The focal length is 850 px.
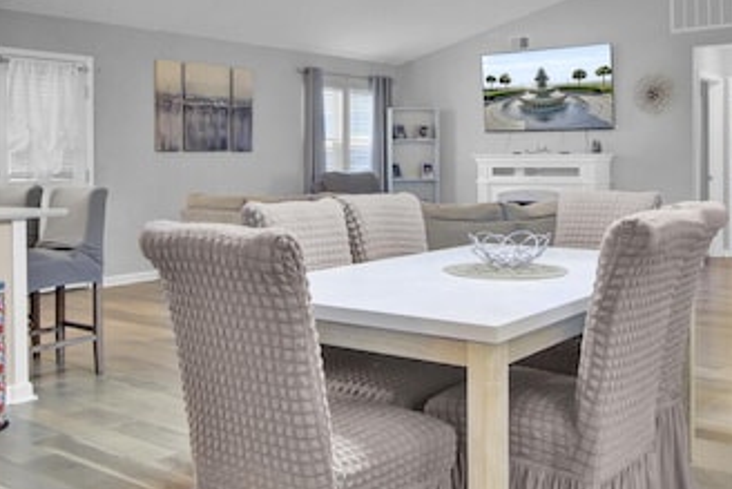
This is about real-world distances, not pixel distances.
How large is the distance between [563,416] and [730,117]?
7.92 m

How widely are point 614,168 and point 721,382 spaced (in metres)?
5.36

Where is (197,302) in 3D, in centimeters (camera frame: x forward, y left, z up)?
(185, 36, -12)

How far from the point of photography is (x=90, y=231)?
4.63m

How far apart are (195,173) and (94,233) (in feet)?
11.4

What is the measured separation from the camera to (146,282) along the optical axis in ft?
25.2

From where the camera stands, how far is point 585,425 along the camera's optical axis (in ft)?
6.47

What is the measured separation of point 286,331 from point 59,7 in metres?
5.95

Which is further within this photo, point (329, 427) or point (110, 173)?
point (110, 173)

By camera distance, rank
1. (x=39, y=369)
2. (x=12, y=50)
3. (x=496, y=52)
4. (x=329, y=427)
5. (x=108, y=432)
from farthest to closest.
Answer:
1. (x=496, y=52)
2. (x=12, y=50)
3. (x=39, y=369)
4. (x=108, y=432)
5. (x=329, y=427)

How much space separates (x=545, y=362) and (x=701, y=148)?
661cm

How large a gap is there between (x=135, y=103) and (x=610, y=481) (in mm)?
6333

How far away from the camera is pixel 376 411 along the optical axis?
2.08 metres

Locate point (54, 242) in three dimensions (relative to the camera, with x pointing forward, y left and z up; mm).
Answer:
(4711, 1699, 20)

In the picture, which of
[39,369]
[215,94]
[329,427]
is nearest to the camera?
[329,427]

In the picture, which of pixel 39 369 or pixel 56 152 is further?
pixel 56 152

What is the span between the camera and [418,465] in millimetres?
1995

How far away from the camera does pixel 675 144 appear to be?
865cm

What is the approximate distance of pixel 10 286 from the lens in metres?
3.88

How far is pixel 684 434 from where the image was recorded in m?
2.68

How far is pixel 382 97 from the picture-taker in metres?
10.1

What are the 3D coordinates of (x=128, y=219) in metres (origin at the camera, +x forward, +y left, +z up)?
(7.55, 2.09, 0.23)

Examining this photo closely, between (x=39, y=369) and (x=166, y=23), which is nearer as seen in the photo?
(x=39, y=369)
